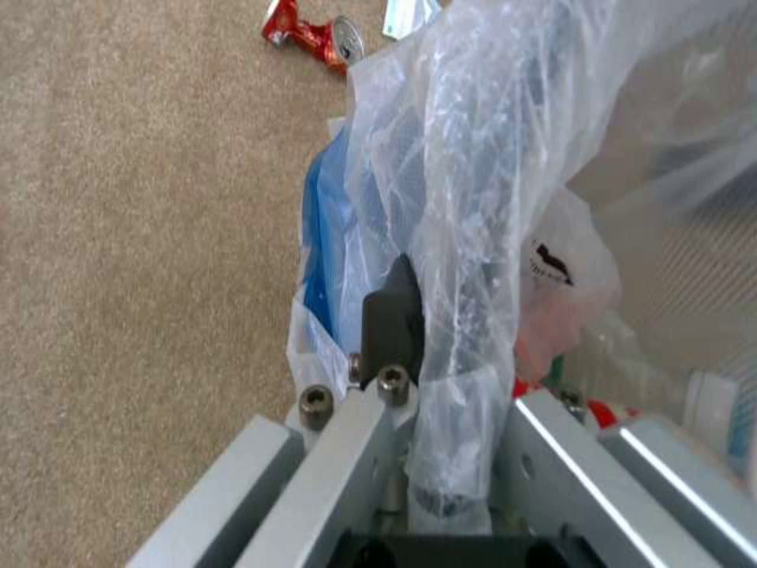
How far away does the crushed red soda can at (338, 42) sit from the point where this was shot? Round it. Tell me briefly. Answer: 0.44 m or so.
